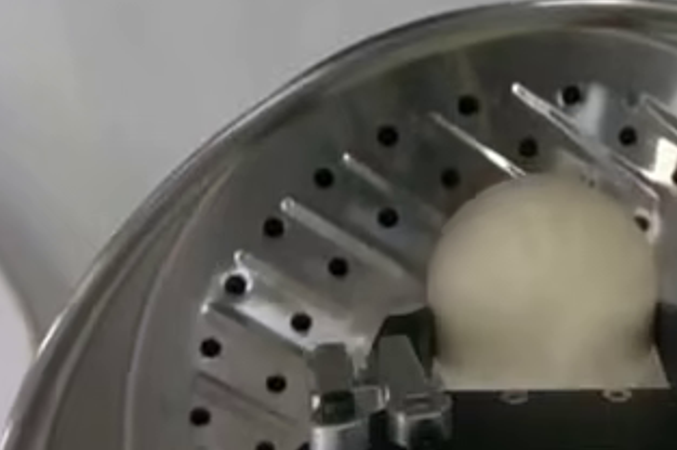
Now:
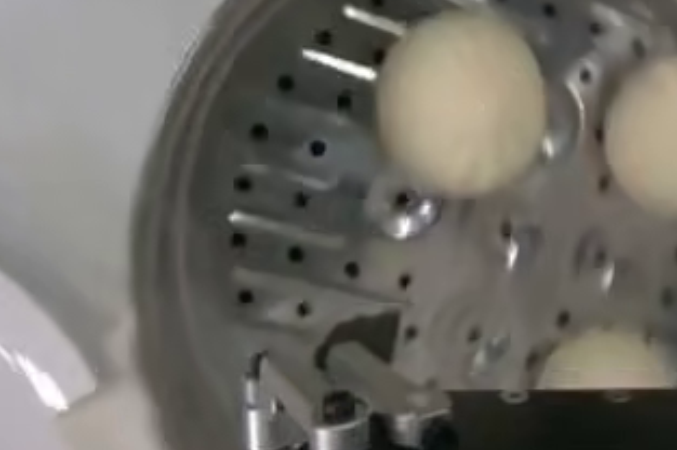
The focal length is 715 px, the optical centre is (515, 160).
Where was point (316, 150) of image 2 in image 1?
[336, 270]
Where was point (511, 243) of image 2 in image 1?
hidden
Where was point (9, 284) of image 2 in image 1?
out of view
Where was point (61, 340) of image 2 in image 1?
[22, 335]
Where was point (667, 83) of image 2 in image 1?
out of view
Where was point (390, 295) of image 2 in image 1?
out of view
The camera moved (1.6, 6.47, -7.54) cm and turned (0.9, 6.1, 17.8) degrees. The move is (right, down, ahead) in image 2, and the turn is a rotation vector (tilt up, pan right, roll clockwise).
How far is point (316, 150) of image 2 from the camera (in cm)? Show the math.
Match in image 1: (336, 270)
Lens distortion: small
Corrected for the turn = (336, 270) rotated by (-0.9, -6.1, -17.8) degrees = (299, 348)
Parallax in y = 348 - 150 = 198 px
Pixels from centre = 348 - 160 = 188 px
Depth = (focal length * move down - pixels from centre * move ahead) / parallax = (715 * 6.47 - 188 * (-7.54)) / 198 = (4626.05 - (-1417.52)) / 198 = 6043.57 / 198 = 30.5 cm
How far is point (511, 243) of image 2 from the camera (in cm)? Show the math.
Match in image 1: hidden, so can't triangulate
Depth ~ 33.7 cm
